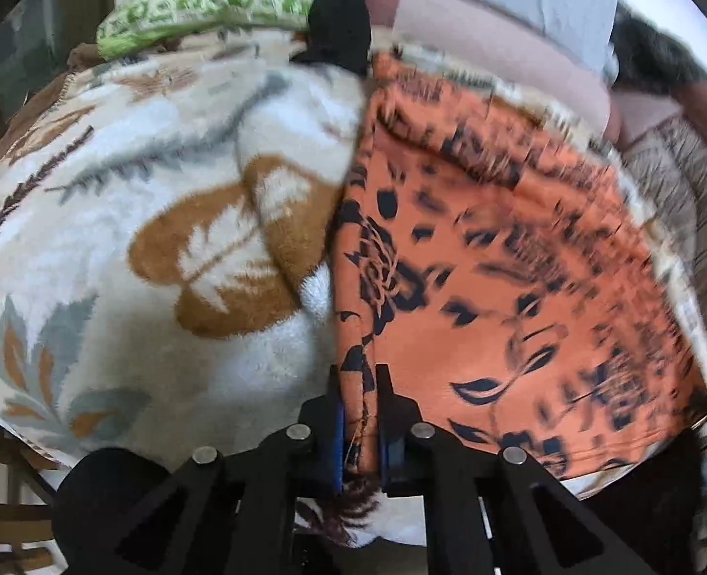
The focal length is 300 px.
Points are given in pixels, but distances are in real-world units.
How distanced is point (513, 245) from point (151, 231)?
0.839ft

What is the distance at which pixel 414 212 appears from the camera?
204 millimetres

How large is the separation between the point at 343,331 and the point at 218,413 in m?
0.068

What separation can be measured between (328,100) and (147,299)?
25.8 cm

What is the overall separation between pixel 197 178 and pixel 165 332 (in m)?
0.115

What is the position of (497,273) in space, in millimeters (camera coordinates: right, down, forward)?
(99, -10, 190)

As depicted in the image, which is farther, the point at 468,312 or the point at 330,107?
the point at 330,107

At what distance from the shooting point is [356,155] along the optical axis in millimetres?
223

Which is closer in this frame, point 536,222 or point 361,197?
point 361,197

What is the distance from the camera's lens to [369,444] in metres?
0.090

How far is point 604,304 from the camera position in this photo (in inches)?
8.02

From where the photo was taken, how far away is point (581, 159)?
0.984ft

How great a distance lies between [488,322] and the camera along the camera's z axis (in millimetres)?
166

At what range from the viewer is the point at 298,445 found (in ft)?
0.232

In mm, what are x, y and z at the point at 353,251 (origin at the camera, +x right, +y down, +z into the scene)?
(0, -18, 148)

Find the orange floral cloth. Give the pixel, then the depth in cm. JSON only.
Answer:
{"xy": [526, 264], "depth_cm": 20.3}

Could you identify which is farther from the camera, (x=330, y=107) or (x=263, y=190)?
(x=330, y=107)

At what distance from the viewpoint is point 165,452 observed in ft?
0.325
